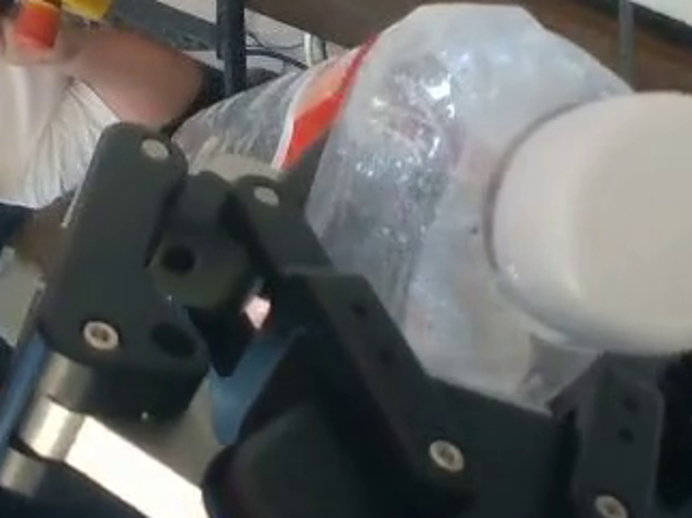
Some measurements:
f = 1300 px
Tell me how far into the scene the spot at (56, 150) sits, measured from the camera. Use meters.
1.79
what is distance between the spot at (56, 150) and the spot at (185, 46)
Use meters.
0.42
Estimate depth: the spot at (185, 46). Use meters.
1.44
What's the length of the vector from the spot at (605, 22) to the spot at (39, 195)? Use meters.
1.17
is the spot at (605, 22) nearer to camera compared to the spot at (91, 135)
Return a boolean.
True
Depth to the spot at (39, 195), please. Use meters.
1.82
